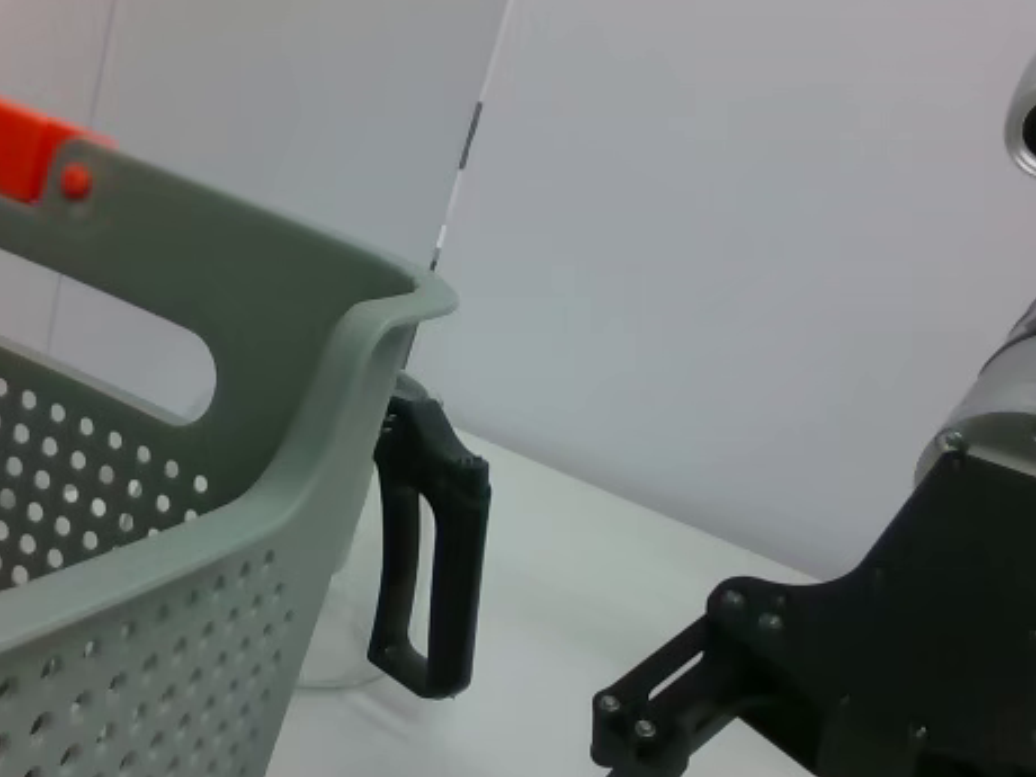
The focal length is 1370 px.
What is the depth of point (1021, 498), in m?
0.345
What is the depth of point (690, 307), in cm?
85.9
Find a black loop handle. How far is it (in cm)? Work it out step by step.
Position in the image: (420, 456)
Endpoints: (424, 696), (435, 401)
Span in the image = sqrt((435 - 424)^2 + (696 - 401)^2) = 295 px
Actual span: about 11.0 cm
Distance from the camera = focal length * actual span / span in the image = 1370 * 11.0 / 295 = 51.1 cm
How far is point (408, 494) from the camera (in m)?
0.506
